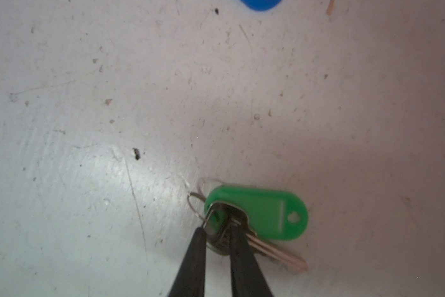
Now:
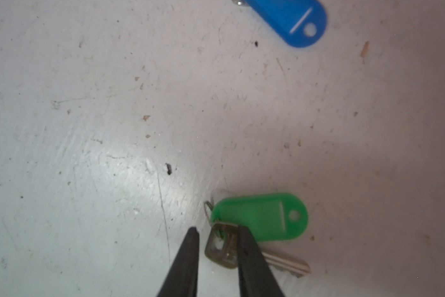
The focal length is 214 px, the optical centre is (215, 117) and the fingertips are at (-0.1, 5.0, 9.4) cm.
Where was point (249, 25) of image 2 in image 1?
out of view
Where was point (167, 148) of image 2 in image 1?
[133, 131]
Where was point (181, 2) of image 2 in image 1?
out of view
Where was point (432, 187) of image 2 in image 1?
[410, 146]
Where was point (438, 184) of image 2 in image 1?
[416, 142]
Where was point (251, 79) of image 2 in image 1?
[214, 49]
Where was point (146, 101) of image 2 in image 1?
[107, 83]
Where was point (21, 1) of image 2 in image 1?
out of view
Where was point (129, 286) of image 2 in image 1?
[107, 279]
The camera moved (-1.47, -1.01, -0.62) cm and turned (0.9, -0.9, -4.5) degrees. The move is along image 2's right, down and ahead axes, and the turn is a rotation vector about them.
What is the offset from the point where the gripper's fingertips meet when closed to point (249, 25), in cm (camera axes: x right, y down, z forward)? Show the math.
In image 1: out of view, so can't triangulate
Estimated depth ≈ 10.7 cm
Right of the camera ≈ 1.8 cm
Down from the camera ≈ -4.3 cm
From the fingertips = (right, down, depth) - fingertips = (1.8, -4.3, 10.7) - (-0.1, 5.0, 9.4) = (1.9, -9.3, 1.3) cm
Is that point where the fingertips would close? no
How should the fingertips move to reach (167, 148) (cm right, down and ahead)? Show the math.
In image 1: (133, 131)
Lens distortion: small
Without the rotation = (133, 131) rotated by (-0.9, 0.9, 4.5) degrees = (136, 128)
Shift in x = 136 - 167 = -31 px
Pixels from centre = 136 - 215 = -79 px
Depth = (focal length * move right - pixels from centre * move ahead) / shift = (214 * (-1.47) - (-79) * (-0.62)) / (-31) = (-314.58 - 48.98) / (-31) = -363.56 / (-31) = 11.7 cm
Right of the camera = (x - centre x) * depth / focal length = (167 - 215) * 11.7 / 214 = -2.6 cm
Down from the camera = (y - centre y) * depth / focal length = (148 - 117) * 11.7 / 214 = 1.7 cm
From the fingertips = (right, down, depth) - fingertips = (-2.6, 1.7, 11.7) - (-0.1, 5.0, 9.4) = (-2.5, -3.3, 2.3) cm
Is that point where the fingertips would close? no
